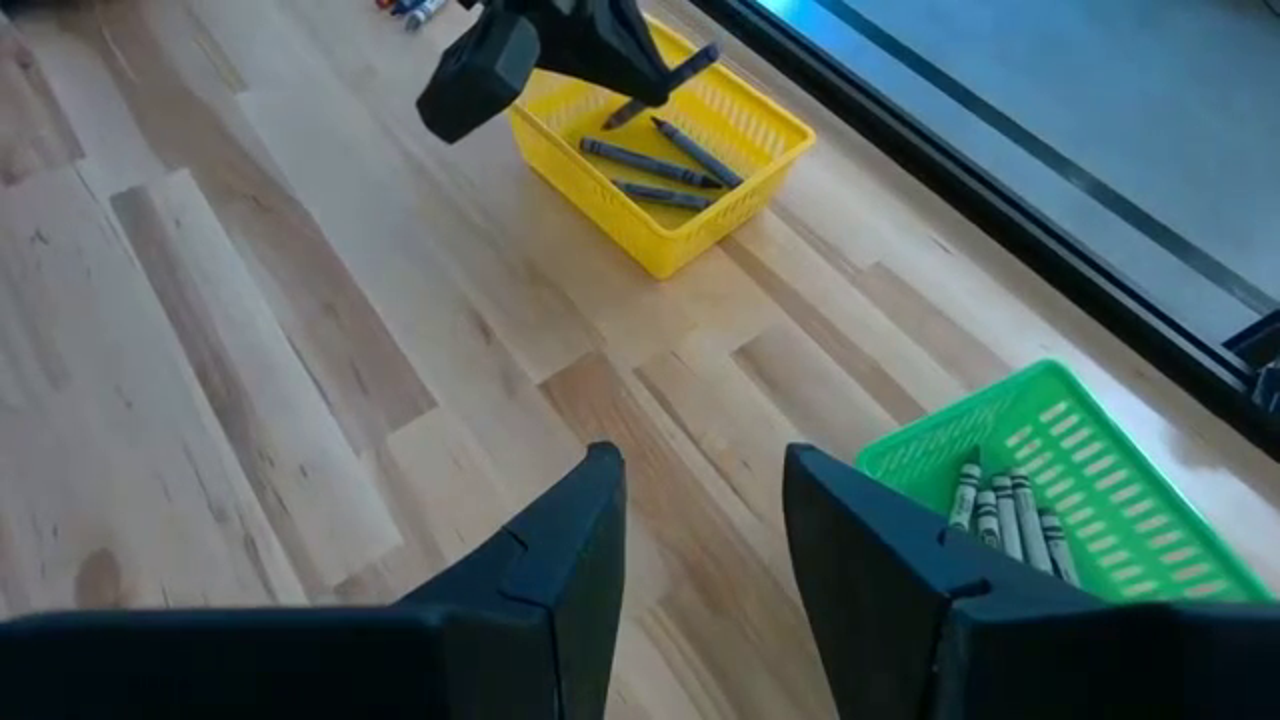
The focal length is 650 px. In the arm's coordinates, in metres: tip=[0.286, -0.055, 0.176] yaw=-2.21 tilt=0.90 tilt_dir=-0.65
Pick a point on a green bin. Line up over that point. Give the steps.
Green bin: pixel (1083, 471)
Spot straight below the gripper: (671, 639)
Error right in the image ≈ 0.180 m
Error up in the image ≈ 0.066 m
Image right, in the arm's axes = (cos(yaw), sin(yaw)) = (cos(-2.21), sin(-2.21)) = (-0.597, -0.803)
Image up, in the arm's axes = (-sin(yaw), cos(yaw)) = (0.803, -0.597)
Move = error right × image right + error up × image up = 0.180 × (-0.597, -0.803) + 0.066 × (0.803, -0.597) = (-0.054, -0.184) m
Goal = tip + move = (0.286, -0.055) + (-0.054, -0.184) = (0.232, -0.239) m
Length of the move = √((-0.054)² + (-0.184)²) = 0.192 m
Already lined up (within 0.02 m)? 0.192 ≥ 0.02, so no
